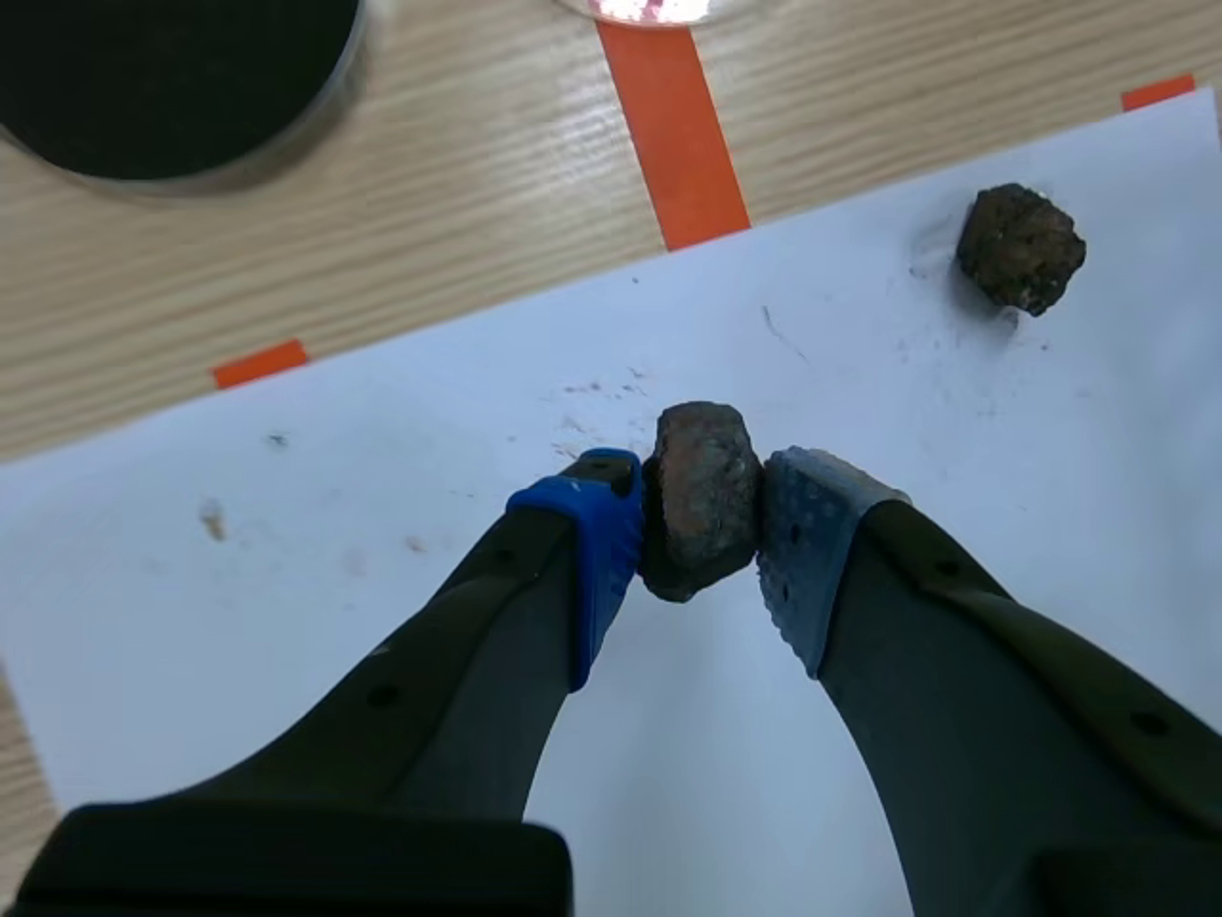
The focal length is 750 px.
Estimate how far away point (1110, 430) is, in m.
0.180
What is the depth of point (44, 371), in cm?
15.3
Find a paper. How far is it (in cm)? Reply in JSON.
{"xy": [344, 612], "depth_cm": 16.1}
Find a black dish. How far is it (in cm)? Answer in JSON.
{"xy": [172, 77], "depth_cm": 14.8}
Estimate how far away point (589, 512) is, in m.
0.113
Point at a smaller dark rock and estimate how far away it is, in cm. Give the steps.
Pixel: (1020, 245)
Edge pixels: (966, 216), (1068, 281)
Span in the image = sqrt((1068 - 966)**2 + (281 - 216)**2) = 121 px
Actual span ~ 2.6 cm
Depth = focal length * actual span / span in the image = 750 * 2.6 / 121 = 16.1 cm
